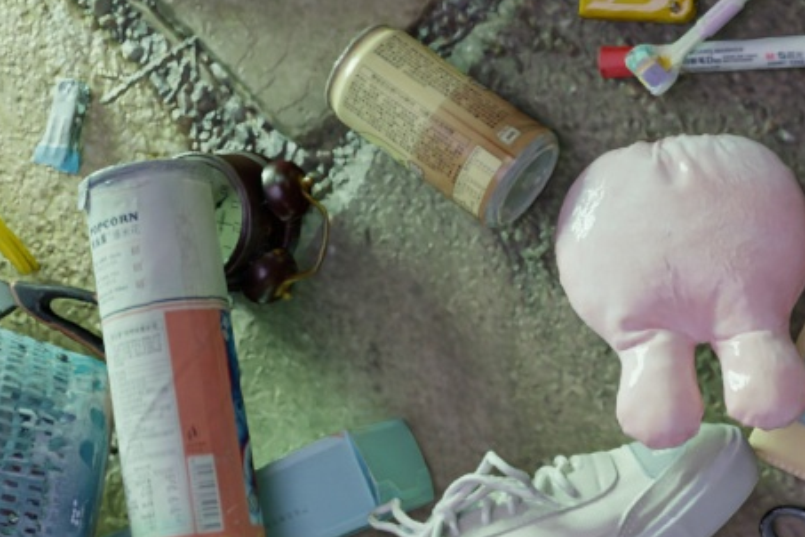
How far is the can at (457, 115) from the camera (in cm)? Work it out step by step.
Opposite edges: (340, 55), (540, 192)
Real span ~ 12.6 cm
Apparent span = sqrt((540 - 340)**2 + (192 - 55)**2) = 242 px
Focal length ~ 1630 px
Distance from the camera = focal length * real span / apparent span = 1630 * 12.6 / 242 = 84.9 cm
